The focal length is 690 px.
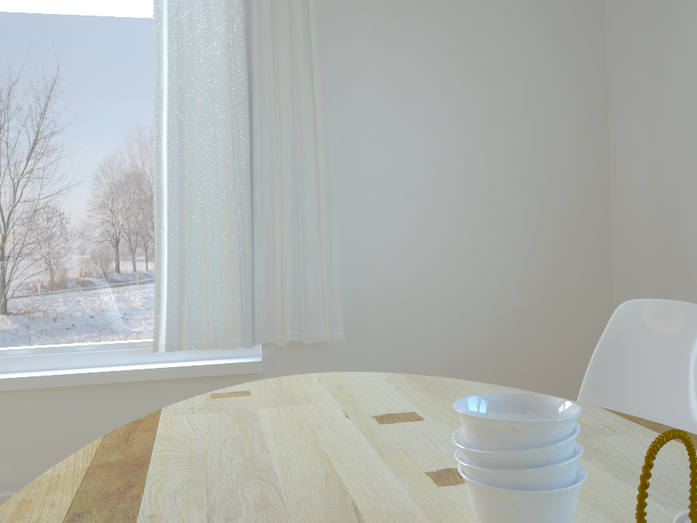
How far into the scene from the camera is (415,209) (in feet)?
10.2

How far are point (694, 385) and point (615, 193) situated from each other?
5.92ft

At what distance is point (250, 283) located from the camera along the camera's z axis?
2.85m

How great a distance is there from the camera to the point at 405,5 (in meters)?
3.05

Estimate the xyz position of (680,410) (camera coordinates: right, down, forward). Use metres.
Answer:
(0.80, 0.36, 1.65)

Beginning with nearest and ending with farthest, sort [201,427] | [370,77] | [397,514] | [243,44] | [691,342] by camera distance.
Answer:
[397,514] < [201,427] < [691,342] < [243,44] < [370,77]

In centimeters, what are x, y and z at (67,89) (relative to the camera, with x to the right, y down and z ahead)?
(-118, -72, 286)

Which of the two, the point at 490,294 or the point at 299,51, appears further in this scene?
the point at 490,294

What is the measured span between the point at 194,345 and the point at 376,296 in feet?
2.68

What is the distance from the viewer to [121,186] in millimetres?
2924

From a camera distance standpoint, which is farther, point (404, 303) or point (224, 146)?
point (404, 303)

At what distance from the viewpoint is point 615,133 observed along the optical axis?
323 cm

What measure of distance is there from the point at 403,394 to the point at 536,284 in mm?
1870

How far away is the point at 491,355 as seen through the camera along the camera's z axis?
3.21 m

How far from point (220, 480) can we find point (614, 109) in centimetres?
283

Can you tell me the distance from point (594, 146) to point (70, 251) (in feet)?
8.00

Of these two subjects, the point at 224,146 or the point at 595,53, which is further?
the point at 595,53

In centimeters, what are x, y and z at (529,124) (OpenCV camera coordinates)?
(86, -65, 320)

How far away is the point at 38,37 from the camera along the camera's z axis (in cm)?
283

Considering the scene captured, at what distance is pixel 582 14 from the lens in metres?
3.23

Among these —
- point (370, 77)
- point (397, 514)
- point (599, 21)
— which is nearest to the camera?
point (397, 514)

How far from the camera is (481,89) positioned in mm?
3145

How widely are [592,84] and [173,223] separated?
2070mm
